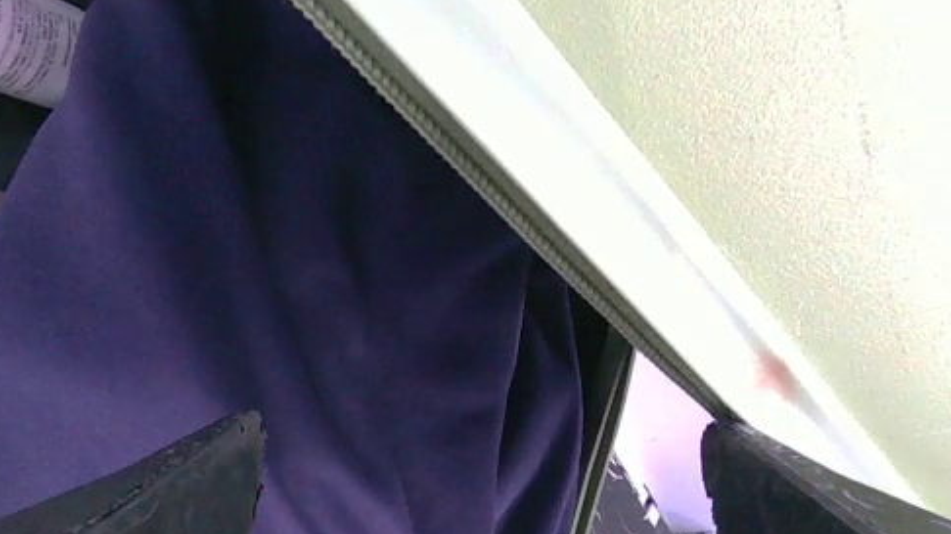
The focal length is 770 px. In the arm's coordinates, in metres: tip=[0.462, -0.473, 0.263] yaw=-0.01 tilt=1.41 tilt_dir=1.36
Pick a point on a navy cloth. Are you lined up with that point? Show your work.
Navy cloth: pixel (227, 235)
Spot straight below the gripper: (170, 513)
Gap right in the image ≈ 0.007 m
Gap up in the image ≈ 0.101 m
Image right, in the arm's axes = (cos(yaw), sin(yaw)) = (cos(-0.01), sin(-0.01)) = (1.000, -0.010)
Image up, in the arm's axes = (-sin(yaw), cos(yaw)) = (0.010, 1.000)
Move = gap right * image right + gap up * image up = 0.007 * (1.000, -0.010) + 0.101 * (0.010, 1.000) = (0.008, 0.101) m
Goal = tip + move = (0.462, -0.473) + (0.008, 0.101) = (0.470, -0.372) m
Distance to move = sqrt(0.008^2 + 0.101^2) = 0.101 m
Lined up (within 0.02 m)? 0.101 >= 0.02, so no
